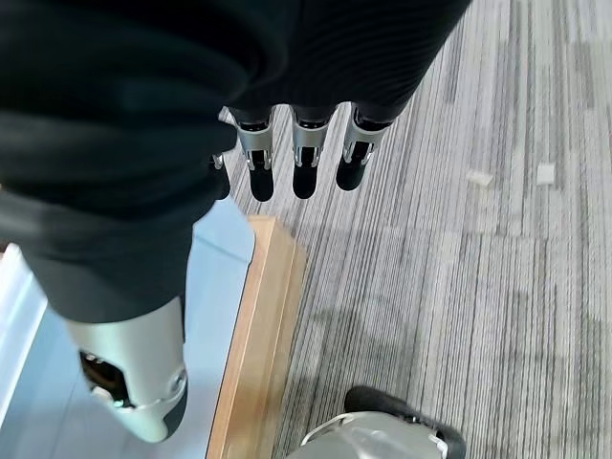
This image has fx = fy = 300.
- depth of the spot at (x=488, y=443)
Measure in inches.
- 18.1 inches
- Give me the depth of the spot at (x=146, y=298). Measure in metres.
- 0.062 metres
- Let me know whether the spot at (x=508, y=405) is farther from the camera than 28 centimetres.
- Yep
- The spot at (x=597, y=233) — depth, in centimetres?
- 50.2 centimetres
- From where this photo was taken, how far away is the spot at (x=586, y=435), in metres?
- 0.426 metres
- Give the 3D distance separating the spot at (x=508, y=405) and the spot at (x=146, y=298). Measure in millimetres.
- 594 millimetres
